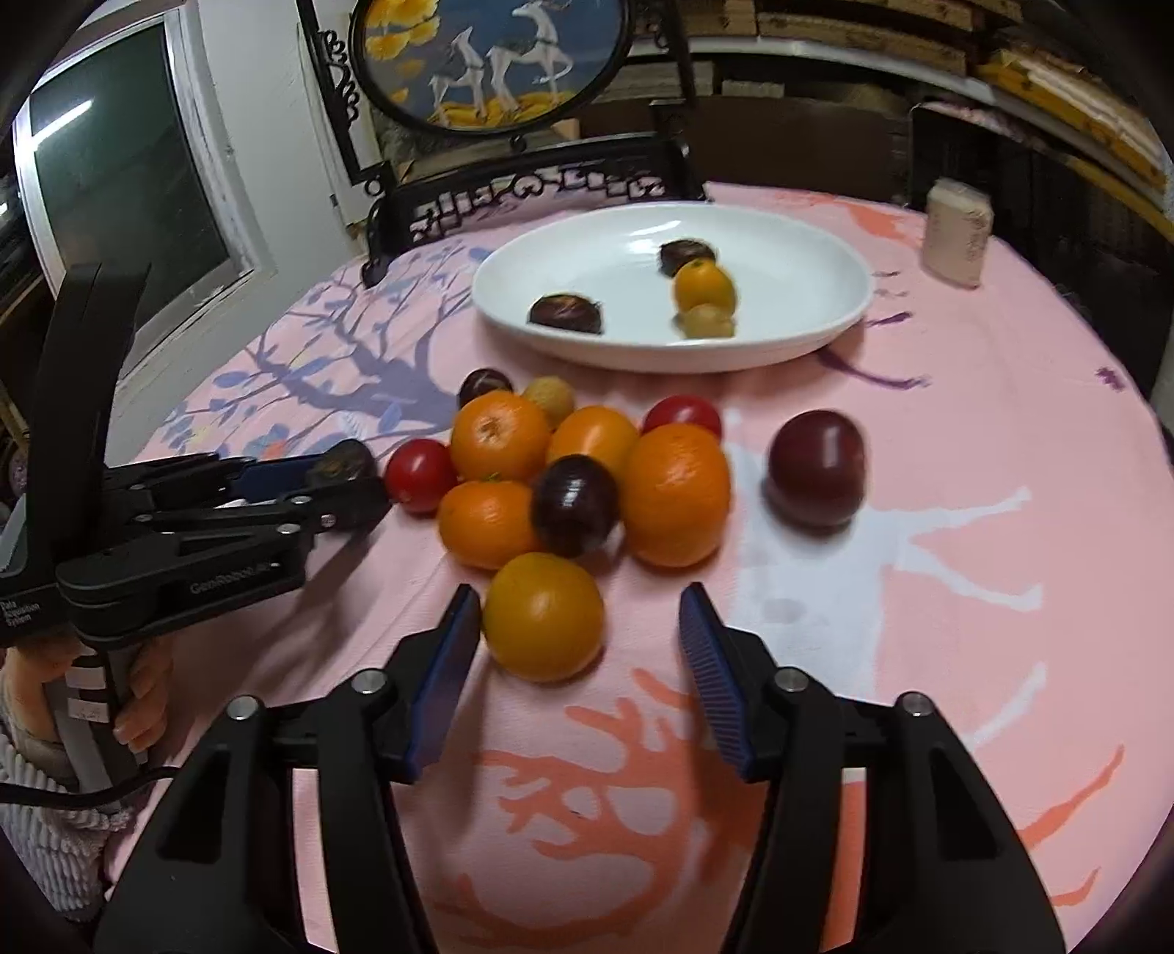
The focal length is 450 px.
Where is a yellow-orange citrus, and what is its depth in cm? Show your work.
Pixel: (544, 617)
Edges: (483, 617), (605, 617)
Apparent size = 605 - 483 = 122 px
Physical size ≈ 3.4 cm
Distance = focal length · physical size / apparent size = 450 · 3.4 / 122 = 12.5 cm
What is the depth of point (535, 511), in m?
0.13
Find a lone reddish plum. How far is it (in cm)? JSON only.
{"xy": [815, 467], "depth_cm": 13.2}
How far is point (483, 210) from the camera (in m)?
0.46
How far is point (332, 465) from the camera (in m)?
0.18
